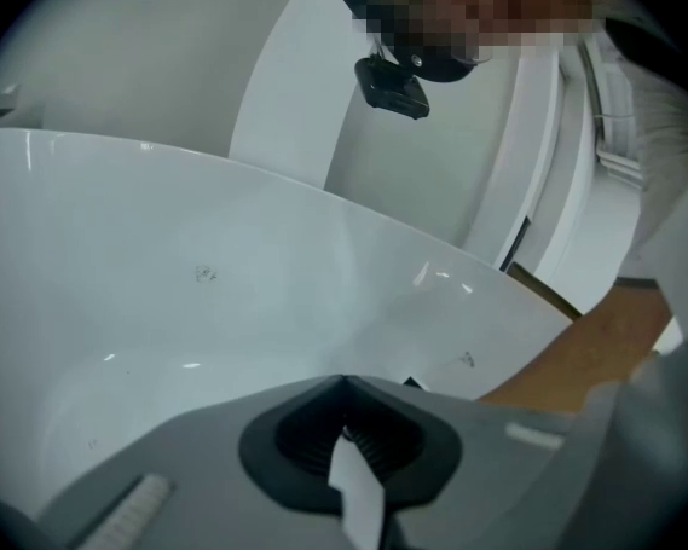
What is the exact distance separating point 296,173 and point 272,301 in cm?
27.6

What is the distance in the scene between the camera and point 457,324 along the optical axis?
0.442 meters

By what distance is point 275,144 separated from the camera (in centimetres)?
30.3

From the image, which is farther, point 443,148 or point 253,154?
point 443,148

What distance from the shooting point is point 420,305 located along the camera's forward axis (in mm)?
469

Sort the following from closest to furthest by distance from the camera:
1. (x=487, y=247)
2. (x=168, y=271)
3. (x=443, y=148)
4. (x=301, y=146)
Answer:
(x=168, y=271) → (x=301, y=146) → (x=443, y=148) → (x=487, y=247)

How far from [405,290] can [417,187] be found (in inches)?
17.69

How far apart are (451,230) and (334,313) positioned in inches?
30.80

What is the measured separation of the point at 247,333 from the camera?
36.7 cm

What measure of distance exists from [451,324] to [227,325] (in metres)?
0.559

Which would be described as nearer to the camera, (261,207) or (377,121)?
(261,207)

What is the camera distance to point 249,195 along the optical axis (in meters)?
0.292

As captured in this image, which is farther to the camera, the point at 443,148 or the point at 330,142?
the point at 443,148

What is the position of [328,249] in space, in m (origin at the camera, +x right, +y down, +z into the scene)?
(-0.033, -0.054, 0.384)

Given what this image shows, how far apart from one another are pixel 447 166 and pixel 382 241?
56.6 centimetres

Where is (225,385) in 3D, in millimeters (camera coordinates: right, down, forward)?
(-254, 234, 308)

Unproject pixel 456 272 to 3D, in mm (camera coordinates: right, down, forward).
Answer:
(295, -9, 438)

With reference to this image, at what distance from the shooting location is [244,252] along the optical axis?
32.1 cm

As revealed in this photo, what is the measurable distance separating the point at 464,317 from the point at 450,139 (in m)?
0.687

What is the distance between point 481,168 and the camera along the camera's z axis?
0.720 meters

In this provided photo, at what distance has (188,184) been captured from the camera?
0.783 feet

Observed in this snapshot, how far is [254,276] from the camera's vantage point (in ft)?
1.123

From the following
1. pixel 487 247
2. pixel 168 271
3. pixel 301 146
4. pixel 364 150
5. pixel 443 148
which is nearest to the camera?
pixel 168 271
